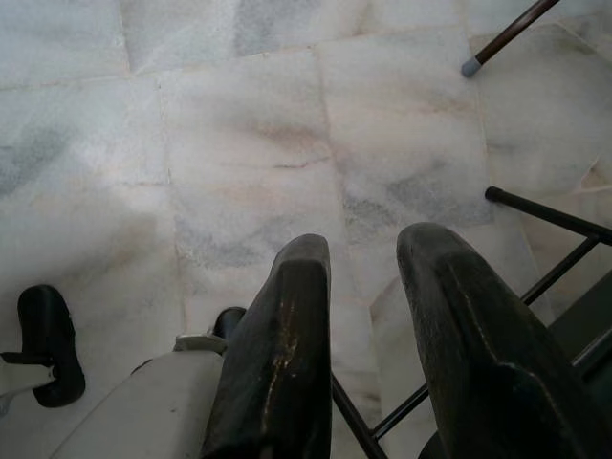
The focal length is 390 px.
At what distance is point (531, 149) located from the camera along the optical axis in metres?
0.72

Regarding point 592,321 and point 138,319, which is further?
point 138,319

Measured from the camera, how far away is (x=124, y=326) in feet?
2.10

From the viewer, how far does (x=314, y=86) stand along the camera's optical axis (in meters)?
0.69

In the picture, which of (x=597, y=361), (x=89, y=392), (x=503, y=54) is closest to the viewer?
(x=597, y=361)

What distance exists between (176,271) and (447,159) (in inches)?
20.30

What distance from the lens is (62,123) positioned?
0.65 m

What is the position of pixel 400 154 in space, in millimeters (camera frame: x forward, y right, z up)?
(695, 170, 125)

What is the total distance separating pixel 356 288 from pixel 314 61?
0.41 m

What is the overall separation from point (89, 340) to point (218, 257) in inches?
9.81

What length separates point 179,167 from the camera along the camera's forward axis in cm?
65.8

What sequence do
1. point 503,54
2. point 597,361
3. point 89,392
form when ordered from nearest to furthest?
point 597,361, point 89,392, point 503,54

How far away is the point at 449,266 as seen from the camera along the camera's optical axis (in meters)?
0.07

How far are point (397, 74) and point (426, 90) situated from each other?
6.0 centimetres

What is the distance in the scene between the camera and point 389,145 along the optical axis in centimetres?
69.3

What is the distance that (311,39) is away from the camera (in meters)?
0.69

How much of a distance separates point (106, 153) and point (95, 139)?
0.03 metres

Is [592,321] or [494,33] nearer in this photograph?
[592,321]

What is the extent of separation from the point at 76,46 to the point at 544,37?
85.2 cm

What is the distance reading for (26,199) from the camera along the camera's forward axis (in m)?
0.64

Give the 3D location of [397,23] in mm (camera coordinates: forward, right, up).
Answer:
(707, 168, 367)

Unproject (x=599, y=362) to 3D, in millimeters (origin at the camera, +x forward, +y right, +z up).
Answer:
(282, 215, -102)
